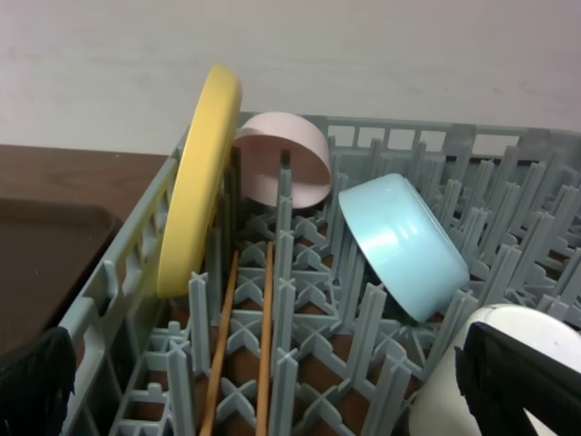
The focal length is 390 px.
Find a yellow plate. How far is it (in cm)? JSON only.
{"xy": [211, 132], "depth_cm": 23.5}
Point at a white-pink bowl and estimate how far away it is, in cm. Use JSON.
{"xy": [276, 132], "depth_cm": 36.5}
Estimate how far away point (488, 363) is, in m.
0.08
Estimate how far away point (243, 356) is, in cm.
29.2
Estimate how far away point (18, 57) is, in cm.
56.8
